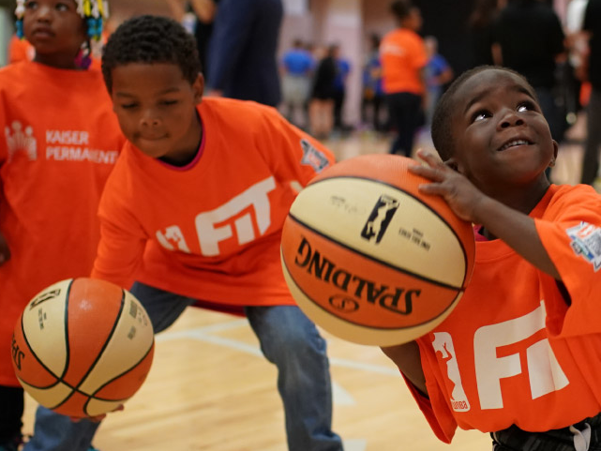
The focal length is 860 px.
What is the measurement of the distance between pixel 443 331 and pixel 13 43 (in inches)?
204

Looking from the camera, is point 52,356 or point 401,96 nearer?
point 52,356

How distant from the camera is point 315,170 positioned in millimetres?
2412

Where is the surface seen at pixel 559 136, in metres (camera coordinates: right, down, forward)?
(1.93, -0.66, 6.35)

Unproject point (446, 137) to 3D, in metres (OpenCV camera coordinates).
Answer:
(0.29, -0.17, 1.68)

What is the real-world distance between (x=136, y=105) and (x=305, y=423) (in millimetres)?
927

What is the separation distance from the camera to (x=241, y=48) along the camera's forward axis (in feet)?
14.0

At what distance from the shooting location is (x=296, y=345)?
2.23 m

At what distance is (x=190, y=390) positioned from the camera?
3240 millimetres

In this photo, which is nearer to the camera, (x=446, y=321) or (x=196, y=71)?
(x=446, y=321)

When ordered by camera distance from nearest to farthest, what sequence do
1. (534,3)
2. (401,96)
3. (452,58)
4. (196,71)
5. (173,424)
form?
1. (196,71)
2. (173,424)
3. (534,3)
4. (401,96)
5. (452,58)

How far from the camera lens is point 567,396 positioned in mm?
1591

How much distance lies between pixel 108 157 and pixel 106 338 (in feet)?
2.50

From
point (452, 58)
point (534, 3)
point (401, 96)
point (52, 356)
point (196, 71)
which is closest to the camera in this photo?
point (52, 356)

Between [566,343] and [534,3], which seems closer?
[566,343]

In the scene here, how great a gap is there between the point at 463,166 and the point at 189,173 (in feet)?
2.97

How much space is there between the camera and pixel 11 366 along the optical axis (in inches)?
100

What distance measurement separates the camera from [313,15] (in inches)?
856

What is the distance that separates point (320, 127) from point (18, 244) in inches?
646

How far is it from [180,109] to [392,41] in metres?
6.59

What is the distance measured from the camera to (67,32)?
8.56ft

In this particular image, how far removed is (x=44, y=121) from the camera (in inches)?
101

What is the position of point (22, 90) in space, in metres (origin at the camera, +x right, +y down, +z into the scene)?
(-0.83, -0.40, 2.58)
